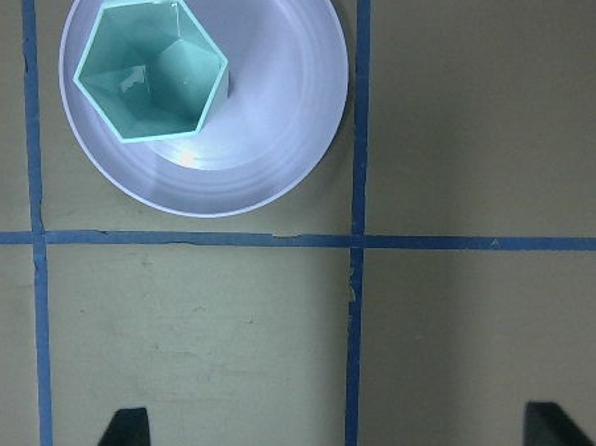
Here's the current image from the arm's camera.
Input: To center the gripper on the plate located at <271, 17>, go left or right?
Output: Left.
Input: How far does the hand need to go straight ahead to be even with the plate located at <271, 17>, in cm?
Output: 29.7 centimetres.
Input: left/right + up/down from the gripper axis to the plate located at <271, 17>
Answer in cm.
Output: Left 2.2 centimetres / up 15.7 centimetres.
